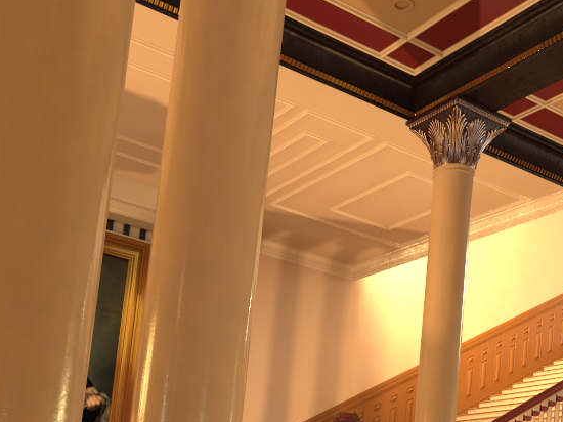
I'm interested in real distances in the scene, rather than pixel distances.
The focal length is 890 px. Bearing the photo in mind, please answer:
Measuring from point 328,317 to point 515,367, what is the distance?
405 centimetres

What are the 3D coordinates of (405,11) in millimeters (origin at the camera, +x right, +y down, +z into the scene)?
(949, -1514, 7629)

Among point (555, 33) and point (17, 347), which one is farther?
point (555, 33)

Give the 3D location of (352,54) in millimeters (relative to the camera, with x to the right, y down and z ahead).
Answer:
(580, -1285, 8176)

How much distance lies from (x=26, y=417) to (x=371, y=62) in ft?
23.2

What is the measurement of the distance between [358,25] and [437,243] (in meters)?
1.90

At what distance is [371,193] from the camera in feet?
36.9

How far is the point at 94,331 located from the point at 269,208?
109 inches

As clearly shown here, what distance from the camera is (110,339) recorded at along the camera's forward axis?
36.5 feet

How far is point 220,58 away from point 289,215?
9.18m

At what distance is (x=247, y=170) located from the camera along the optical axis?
2.91 m

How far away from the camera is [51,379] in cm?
154

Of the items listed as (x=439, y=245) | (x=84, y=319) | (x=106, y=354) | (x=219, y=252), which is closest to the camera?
(x=84, y=319)

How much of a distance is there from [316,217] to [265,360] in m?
2.15

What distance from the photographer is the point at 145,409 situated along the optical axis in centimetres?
262

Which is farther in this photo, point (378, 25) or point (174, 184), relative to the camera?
point (378, 25)

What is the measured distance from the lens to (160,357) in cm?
266

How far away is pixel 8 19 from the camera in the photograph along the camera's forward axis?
1.71 meters

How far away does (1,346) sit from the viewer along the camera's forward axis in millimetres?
1501

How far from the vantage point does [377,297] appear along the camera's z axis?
14030 mm

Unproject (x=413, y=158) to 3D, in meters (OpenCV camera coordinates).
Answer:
(1.43, -0.55, 10.28)

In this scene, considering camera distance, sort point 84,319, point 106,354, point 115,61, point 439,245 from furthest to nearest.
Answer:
1. point 106,354
2. point 439,245
3. point 115,61
4. point 84,319

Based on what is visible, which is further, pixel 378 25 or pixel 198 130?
pixel 378 25
